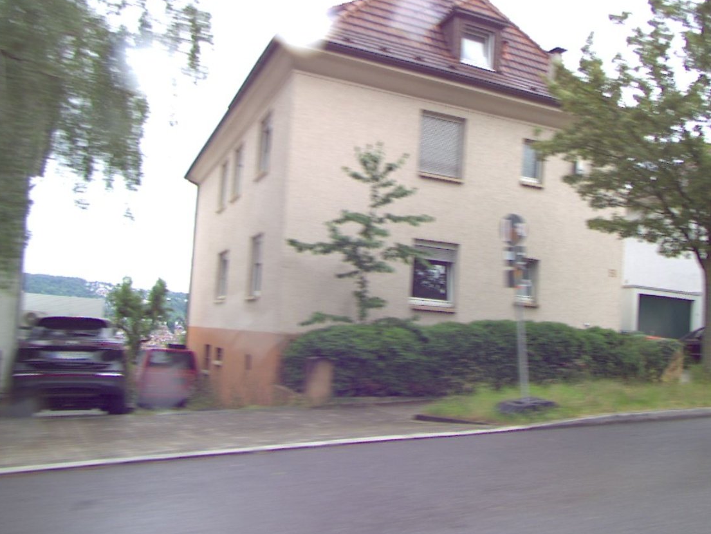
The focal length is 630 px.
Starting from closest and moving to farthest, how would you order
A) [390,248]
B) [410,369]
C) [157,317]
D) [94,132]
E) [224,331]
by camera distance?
1. [94,132]
2. [410,369]
3. [390,248]
4. [224,331]
5. [157,317]

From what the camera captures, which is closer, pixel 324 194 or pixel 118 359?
pixel 118 359

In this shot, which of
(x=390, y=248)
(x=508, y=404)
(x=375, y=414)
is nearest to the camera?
(x=508, y=404)

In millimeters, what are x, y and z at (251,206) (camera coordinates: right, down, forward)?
(-2668, -1484, 16367)

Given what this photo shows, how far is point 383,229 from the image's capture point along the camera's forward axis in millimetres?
14658

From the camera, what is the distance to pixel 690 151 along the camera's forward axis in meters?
11.4

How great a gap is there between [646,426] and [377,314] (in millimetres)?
7202

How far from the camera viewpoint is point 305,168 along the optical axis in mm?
14075

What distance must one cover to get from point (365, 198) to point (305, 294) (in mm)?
2549

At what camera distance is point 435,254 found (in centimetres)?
1546

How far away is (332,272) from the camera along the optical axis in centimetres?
1331

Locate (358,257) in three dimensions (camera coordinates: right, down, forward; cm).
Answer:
(4, -17, 1293)

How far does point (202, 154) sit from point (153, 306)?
10.3 meters

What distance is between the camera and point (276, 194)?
14176mm

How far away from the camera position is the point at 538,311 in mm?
16339

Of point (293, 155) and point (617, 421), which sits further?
point (293, 155)

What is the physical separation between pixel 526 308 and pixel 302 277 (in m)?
6.03

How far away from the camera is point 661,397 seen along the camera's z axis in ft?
31.7

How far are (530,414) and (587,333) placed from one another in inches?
267

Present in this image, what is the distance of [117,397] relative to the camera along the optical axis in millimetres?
10122

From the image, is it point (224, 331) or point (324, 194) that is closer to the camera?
point (324, 194)

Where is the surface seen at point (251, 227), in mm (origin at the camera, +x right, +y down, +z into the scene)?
(-2645, -961, 16198)

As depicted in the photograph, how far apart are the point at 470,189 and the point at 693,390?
281 inches
